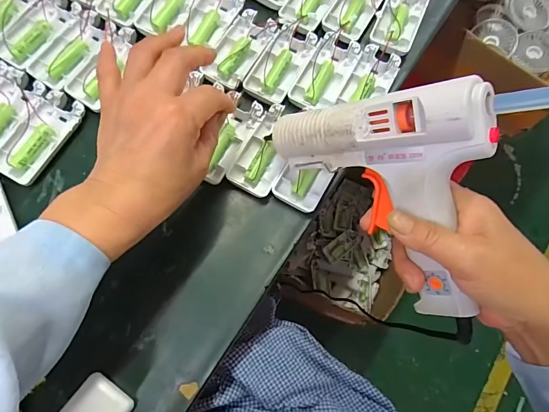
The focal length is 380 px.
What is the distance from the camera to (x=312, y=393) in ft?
1.38

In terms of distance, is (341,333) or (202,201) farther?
(341,333)

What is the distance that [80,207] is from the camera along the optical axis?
0.24m

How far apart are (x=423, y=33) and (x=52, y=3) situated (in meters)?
0.41

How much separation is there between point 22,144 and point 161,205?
20.1 centimetres

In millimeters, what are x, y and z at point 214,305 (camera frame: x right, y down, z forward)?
(-54, 89, 340)

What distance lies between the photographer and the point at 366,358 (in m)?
1.02

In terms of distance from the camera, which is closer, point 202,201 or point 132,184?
point 132,184

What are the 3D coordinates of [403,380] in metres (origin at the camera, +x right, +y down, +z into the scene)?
(0.341, 0.464, 1.002)

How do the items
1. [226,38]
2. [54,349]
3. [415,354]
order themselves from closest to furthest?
[54,349]
[226,38]
[415,354]

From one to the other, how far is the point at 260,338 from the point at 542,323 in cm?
28.7

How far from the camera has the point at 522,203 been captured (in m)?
1.12

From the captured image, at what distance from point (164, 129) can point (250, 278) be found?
0.16 meters

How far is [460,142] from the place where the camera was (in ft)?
0.76

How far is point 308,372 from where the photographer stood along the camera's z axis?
0.43 metres

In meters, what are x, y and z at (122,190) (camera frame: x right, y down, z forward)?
(-0.098, -0.010, 0.245)

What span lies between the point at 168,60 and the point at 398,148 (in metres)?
0.17

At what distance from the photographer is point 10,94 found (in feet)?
1.22

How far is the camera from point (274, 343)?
443 millimetres

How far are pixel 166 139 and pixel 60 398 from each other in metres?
0.24

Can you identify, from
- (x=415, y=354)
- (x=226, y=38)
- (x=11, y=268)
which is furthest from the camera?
(x=415, y=354)

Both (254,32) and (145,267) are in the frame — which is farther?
(254,32)

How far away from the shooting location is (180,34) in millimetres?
295
